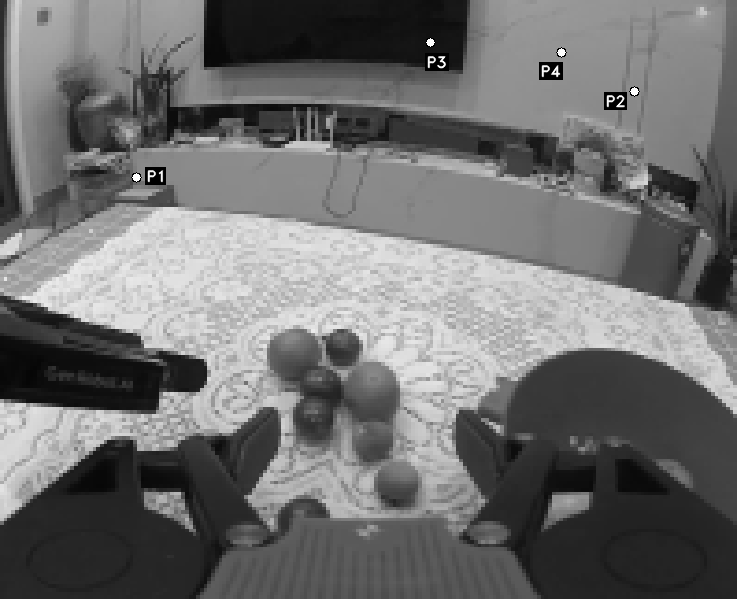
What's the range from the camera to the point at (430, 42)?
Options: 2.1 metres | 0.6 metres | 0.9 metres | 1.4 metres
1.4 metres
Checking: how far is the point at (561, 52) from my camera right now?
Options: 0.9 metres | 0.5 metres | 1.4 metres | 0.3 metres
1.4 metres
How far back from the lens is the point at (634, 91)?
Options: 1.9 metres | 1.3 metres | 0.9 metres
1.3 metres
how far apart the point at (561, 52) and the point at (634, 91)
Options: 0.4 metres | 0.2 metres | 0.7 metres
0.4 metres
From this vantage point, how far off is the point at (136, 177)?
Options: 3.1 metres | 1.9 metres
1.9 metres
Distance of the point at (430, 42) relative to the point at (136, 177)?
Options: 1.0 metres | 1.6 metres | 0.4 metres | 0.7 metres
1.6 metres
